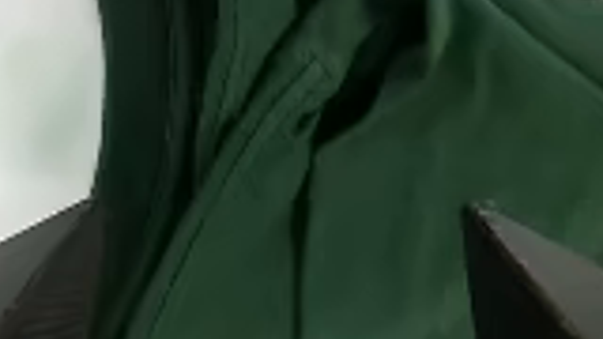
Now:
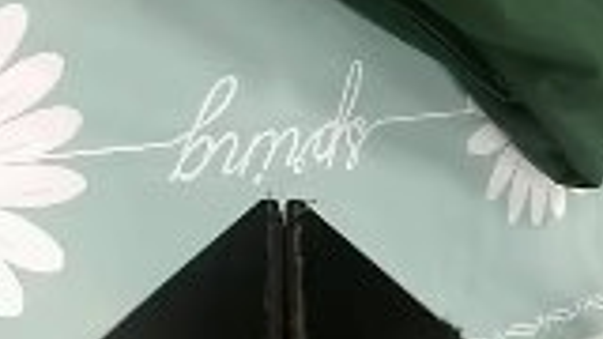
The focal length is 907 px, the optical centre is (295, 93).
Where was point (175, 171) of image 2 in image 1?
out of view
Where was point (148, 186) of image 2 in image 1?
out of view
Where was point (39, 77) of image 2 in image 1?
out of view
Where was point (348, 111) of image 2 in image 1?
out of view
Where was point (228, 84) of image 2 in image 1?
out of view
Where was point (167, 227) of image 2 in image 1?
out of view
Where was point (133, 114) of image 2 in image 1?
out of view
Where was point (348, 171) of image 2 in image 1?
out of view
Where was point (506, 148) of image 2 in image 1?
out of view
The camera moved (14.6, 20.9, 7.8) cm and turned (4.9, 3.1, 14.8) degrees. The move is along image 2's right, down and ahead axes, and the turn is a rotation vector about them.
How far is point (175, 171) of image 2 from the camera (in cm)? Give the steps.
Match in image 1: out of view, so can't triangulate
Depth by eye ~ 31.8 cm
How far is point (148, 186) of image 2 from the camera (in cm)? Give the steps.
Match in image 1: out of view, so can't triangulate
Depth by eye ~ 31.1 cm
